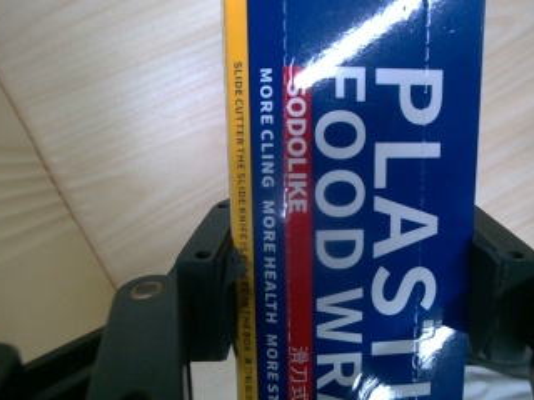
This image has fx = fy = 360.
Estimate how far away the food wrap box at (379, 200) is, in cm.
7.9
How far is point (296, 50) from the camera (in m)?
0.073
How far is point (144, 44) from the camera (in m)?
0.237
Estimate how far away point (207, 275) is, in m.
0.071
